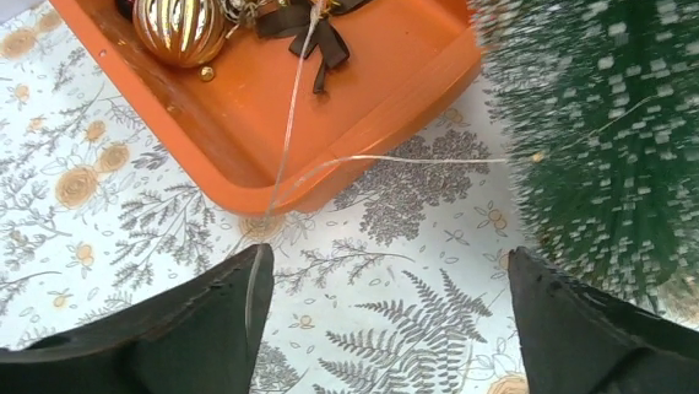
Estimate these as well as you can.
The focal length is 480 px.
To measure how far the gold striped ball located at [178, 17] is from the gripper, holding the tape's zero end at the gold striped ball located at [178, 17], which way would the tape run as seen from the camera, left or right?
Right.

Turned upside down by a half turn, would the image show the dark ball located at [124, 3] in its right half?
Yes.

